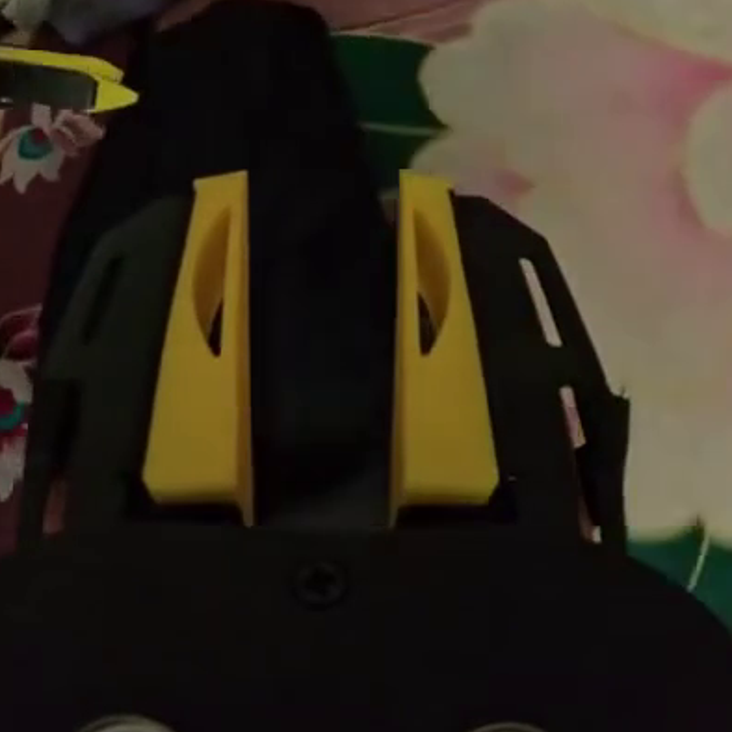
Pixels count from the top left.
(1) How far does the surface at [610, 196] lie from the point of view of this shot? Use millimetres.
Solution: about 300 millimetres
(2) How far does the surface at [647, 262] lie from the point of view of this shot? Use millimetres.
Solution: about 290 millimetres
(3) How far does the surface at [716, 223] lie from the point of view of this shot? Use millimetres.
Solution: about 284 millimetres
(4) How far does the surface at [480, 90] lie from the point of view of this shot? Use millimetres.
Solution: about 327 millimetres
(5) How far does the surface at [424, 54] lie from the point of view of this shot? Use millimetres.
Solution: about 340 millimetres
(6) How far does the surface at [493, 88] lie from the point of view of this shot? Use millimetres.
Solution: about 325 millimetres
